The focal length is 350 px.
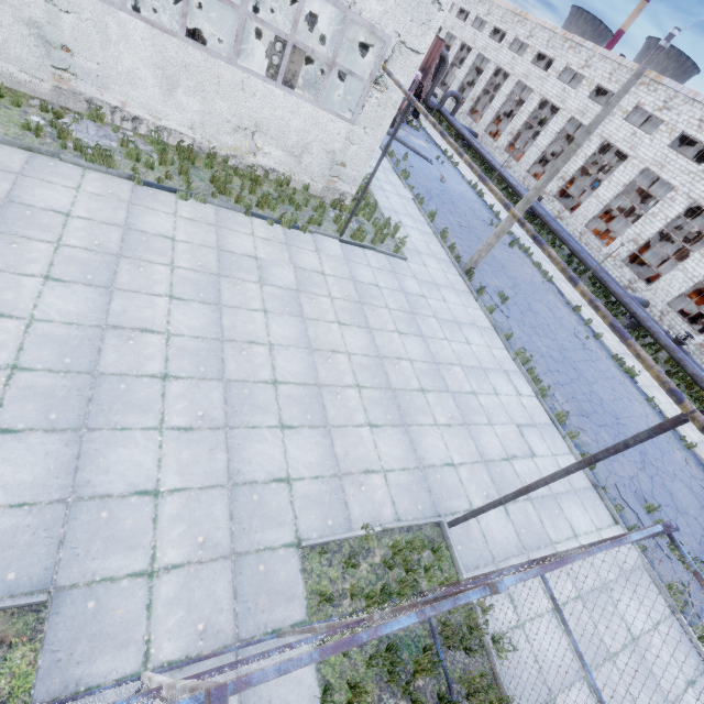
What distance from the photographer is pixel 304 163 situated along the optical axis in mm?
12516

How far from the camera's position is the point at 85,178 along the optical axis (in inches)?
328

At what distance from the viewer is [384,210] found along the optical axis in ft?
51.8

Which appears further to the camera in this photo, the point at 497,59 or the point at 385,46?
the point at 497,59

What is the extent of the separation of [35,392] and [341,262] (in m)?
8.23

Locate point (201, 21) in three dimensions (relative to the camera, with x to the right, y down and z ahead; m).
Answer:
(-3.97, -8.74, 9.30)

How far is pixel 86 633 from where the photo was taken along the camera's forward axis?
12.9ft

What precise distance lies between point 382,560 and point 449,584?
1151mm

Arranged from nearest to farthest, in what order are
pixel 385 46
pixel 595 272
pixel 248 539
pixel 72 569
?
pixel 72 569 → pixel 248 539 → pixel 385 46 → pixel 595 272

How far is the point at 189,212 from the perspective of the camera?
368 inches

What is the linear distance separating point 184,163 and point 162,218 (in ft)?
8.09

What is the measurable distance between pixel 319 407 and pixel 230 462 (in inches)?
84.1

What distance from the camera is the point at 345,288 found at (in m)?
10.5

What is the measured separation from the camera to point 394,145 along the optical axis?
23906 mm

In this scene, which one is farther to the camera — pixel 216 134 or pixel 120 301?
pixel 216 134

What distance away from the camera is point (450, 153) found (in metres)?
31.5

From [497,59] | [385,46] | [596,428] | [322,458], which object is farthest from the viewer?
[497,59]

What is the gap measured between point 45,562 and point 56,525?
41 centimetres

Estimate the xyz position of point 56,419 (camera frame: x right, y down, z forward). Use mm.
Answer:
(-4241, 971, 5055)

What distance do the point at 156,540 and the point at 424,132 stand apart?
119 ft

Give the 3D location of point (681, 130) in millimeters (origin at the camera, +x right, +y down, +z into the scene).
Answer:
(22477, -15122, 24016)

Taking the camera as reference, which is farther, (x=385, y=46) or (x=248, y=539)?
(x=385, y=46)

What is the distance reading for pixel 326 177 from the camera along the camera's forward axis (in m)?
13.1
